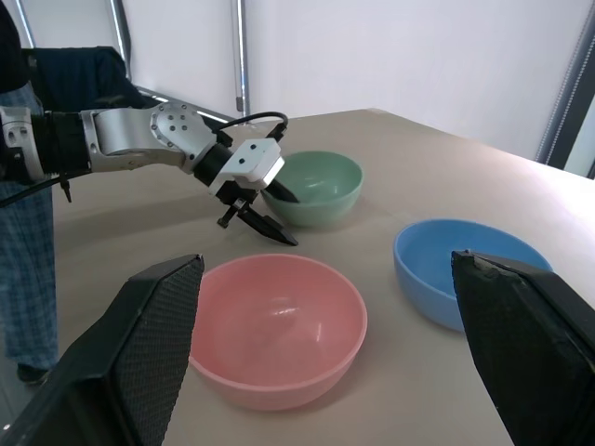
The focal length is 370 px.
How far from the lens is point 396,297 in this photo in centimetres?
34.6

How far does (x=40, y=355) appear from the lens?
0.94 metres

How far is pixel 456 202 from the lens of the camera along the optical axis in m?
0.52

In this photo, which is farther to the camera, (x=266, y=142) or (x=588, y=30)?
(x=588, y=30)

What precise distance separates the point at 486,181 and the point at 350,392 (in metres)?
0.48

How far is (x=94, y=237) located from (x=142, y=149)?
12.5 cm

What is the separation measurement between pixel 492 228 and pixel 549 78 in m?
0.66

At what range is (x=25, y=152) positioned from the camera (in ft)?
1.06

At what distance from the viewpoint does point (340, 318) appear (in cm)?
30.4

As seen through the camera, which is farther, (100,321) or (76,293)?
(76,293)

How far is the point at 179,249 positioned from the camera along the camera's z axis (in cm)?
39.6

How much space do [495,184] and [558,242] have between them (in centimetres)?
17.0

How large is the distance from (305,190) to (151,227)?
20.3cm

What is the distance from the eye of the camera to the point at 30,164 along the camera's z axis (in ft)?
1.08

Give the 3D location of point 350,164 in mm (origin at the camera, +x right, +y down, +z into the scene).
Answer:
(79, -80, 500)

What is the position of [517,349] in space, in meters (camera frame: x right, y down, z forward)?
(0.044, 0.025, 0.071)

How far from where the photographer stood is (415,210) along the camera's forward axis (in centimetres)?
49.7

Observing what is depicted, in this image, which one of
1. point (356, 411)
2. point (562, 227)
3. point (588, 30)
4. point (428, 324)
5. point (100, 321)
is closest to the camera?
point (100, 321)

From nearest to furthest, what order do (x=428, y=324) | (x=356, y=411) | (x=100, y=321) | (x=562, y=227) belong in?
(x=100, y=321), (x=356, y=411), (x=428, y=324), (x=562, y=227)

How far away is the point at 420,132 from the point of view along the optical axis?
824 millimetres

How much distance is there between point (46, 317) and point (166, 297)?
1.02 metres

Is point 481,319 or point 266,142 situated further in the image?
point 266,142

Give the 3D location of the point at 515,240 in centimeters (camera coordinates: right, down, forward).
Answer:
(22.0, 1.6, 35.6)
